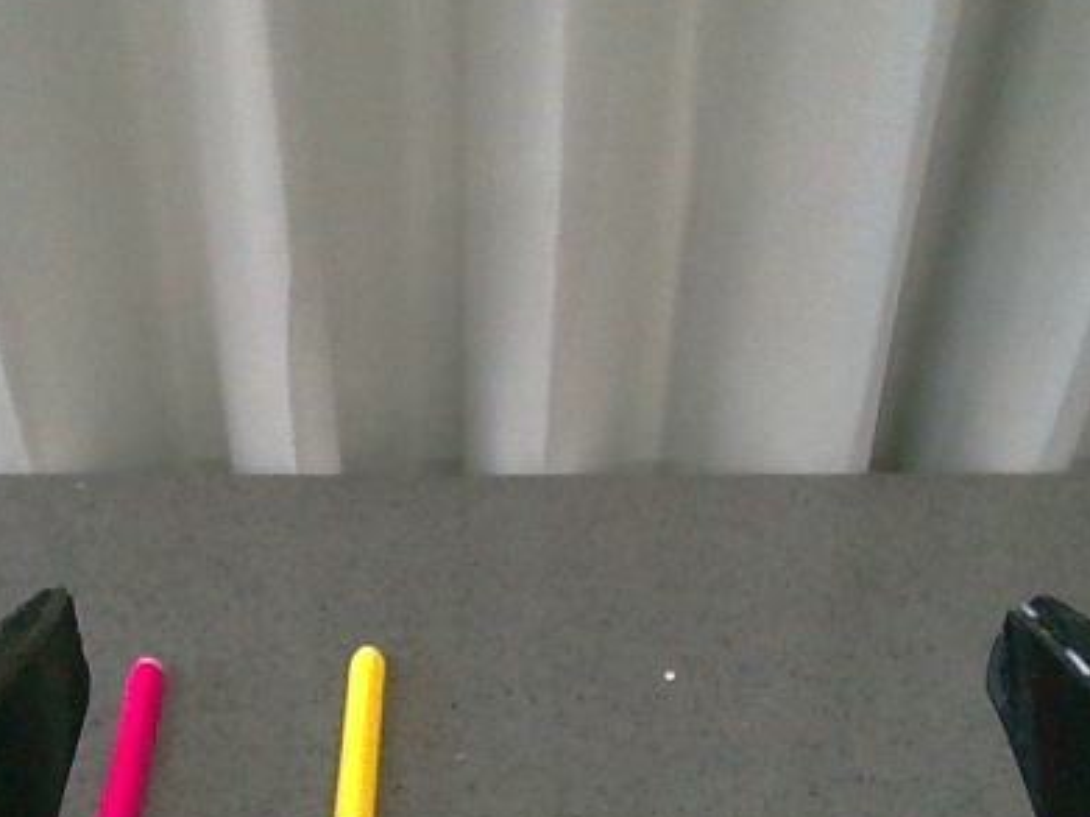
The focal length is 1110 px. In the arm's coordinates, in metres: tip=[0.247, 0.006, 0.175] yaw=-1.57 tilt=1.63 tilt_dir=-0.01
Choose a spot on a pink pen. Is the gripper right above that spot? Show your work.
Pink pen: at (129, 776)
Going straight down, the gripper lands: below the picture
Gap right in the picture ≈ -0.135 m
Gap up in the picture ≈ 0.241 m
Picture right, in the arm's axes = (cos(yaw), sin(yaw)) = (cos(-1.57), sin(-1.57)) = (0.001, -1.000)
Picture up, in the arm's axes = (-sin(yaw), cos(yaw)) = (1.000, 0.001)
Move = gap right × picture right + gap up × picture up = -0.135 × (0.001, -1.000) + 0.241 × (1.000, 0.001) = (0.241, 0.135) m
Goal = tip + move = (0.247, 0.006) + (0.241, 0.135) = (0.488, 0.141) m
Length of the move = √(0.241² + 0.135²) = 0.276 m
Lined up (within 0.02 m)? 0.276 ≥ 0.02, so no
